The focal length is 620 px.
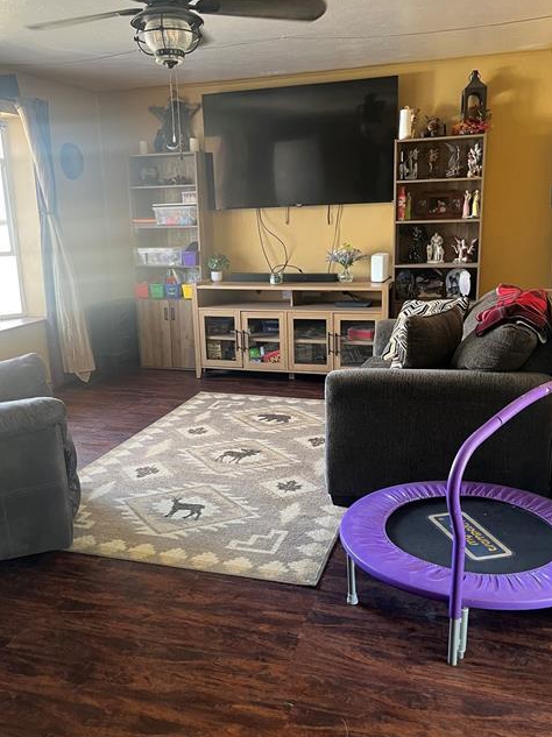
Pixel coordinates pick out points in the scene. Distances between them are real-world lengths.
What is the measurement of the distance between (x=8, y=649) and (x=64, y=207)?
13.1ft

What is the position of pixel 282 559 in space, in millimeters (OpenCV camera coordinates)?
(25, 751, 2447)

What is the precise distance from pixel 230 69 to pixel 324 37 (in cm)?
106

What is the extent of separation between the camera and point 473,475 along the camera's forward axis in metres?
2.60

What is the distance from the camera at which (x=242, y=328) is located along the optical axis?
5.10m

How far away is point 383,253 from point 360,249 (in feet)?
0.87

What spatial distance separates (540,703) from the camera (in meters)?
1.72

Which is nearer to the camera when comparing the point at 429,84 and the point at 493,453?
the point at 493,453

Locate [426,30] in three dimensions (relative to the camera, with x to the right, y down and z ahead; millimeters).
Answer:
(945, -2118, 3916)

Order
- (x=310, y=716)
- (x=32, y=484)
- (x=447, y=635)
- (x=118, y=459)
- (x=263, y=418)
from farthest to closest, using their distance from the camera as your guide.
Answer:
1. (x=263, y=418)
2. (x=118, y=459)
3. (x=32, y=484)
4. (x=447, y=635)
5. (x=310, y=716)

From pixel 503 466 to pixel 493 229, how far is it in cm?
283

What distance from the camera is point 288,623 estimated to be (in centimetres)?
207

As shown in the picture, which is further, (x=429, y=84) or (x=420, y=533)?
(x=429, y=84)

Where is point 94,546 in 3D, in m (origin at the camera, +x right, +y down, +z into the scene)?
(-0.76, 0.75, 2.58)

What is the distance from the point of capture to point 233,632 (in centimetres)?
203

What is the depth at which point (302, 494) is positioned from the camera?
3008mm

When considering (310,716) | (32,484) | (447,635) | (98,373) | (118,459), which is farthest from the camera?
(98,373)

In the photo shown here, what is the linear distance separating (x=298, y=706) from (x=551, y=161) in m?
4.30

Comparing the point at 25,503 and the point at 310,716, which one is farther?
the point at 25,503

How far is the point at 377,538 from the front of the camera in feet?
6.89

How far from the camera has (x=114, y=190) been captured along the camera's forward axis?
18.7 feet

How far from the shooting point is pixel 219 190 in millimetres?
5336

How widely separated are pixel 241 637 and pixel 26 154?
4.05m
